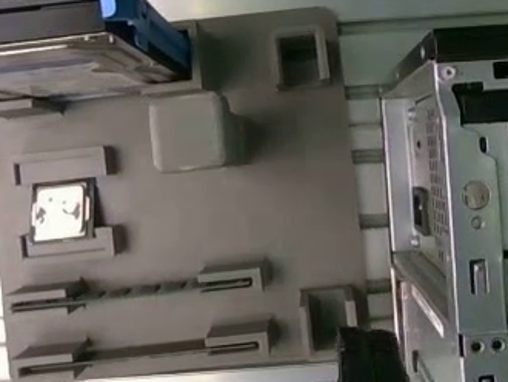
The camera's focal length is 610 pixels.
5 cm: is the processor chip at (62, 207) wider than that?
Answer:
No.
